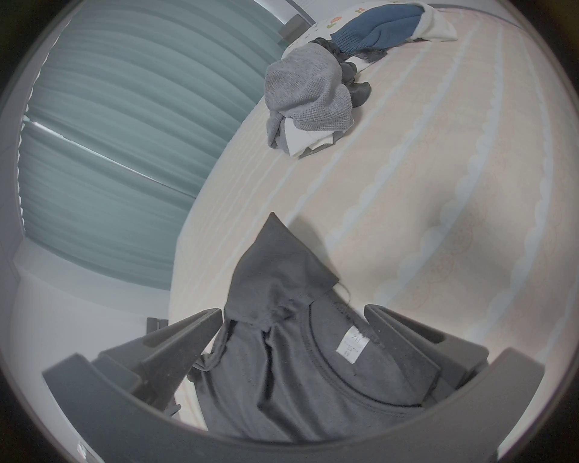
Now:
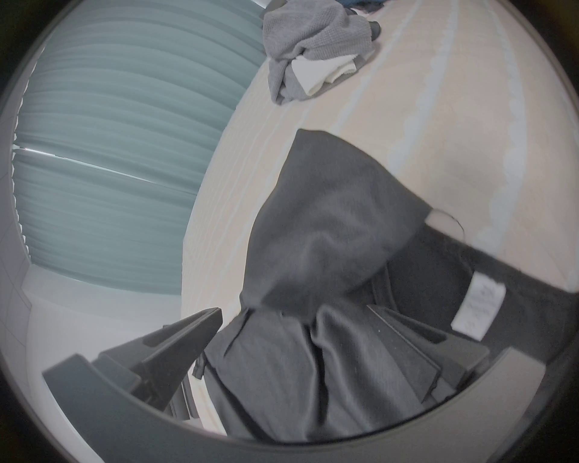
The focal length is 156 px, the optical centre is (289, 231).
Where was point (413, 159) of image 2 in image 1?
[339, 244]
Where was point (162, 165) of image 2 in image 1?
[166, 165]
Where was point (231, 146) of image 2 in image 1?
[232, 166]
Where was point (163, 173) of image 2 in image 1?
[166, 172]
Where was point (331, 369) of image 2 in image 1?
[275, 361]
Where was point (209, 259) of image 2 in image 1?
[202, 268]
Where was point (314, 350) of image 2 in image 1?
[267, 347]
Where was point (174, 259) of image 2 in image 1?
[166, 255]
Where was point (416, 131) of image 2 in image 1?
[349, 222]
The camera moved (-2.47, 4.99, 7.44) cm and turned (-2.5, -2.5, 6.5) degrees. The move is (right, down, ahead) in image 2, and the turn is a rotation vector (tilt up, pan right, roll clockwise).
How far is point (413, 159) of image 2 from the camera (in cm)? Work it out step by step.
In image 1: (339, 244)
Lens distortion: too large to triangulate
Estimated depth: about 8.4 cm
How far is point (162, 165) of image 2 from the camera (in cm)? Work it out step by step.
In image 1: (166, 165)
Lens distortion: too large to triangulate
Estimated depth: about 99.4 cm
